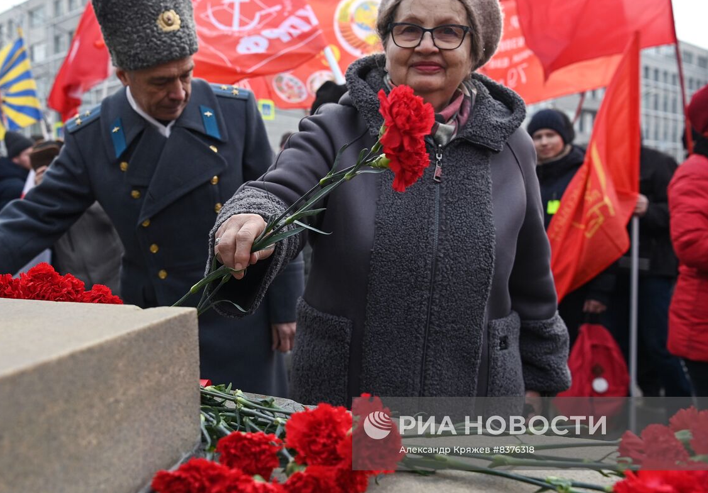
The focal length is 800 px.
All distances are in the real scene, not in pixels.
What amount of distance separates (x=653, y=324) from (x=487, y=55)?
10.6 ft

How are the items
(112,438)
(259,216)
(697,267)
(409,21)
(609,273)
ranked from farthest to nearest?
(609,273) > (697,267) > (409,21) > (259,216) > (112,438)

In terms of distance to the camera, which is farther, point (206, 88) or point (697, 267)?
point (697, 267)

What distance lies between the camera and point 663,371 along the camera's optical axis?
496cm

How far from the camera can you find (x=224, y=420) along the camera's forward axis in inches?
54.5

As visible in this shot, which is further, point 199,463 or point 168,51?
point 168,51

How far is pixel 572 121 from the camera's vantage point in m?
5.91

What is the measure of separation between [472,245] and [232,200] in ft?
2.13

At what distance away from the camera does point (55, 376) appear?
91cm

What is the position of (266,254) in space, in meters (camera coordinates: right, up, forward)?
(-0.17, -0.02, 1.60)

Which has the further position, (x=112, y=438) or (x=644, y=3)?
(x=644, y=3)

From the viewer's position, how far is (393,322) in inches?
79.7

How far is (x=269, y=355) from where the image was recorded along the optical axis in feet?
9.57

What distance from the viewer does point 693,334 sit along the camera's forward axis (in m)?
3.60

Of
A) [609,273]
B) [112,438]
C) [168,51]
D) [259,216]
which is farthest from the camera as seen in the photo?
[609,273]

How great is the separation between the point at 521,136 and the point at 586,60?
333 cm

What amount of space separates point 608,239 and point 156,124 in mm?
2549

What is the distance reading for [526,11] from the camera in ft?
17.6

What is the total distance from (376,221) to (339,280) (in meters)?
0.18

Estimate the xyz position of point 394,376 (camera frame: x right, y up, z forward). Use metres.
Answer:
(0.10, -0.33, 2.03)

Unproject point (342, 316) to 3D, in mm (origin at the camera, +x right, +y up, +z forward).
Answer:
(-28, -180, 2071)

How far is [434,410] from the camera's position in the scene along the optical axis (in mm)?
2017

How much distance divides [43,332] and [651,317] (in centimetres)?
453
